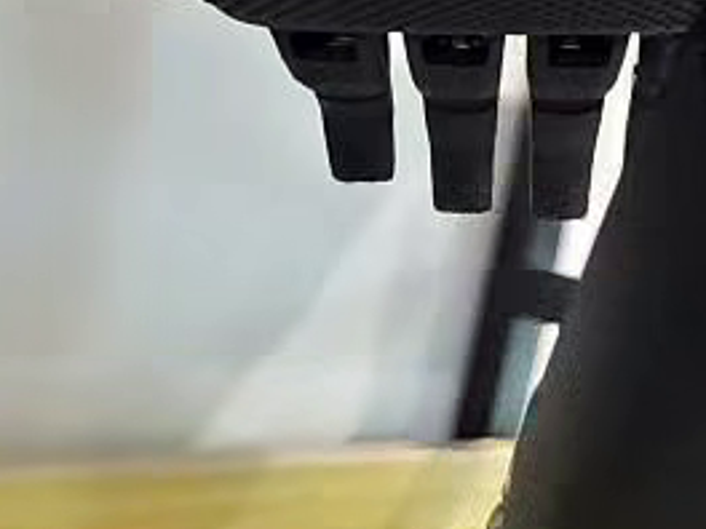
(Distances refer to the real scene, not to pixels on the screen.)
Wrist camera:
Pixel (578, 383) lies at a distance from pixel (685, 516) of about 0.6 inches.
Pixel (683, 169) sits 2.2 inches from the camera.
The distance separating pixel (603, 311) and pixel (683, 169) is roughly 0.6 inches.
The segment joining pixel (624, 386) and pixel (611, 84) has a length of 3.4 inches.
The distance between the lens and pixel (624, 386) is 2.6 inches.
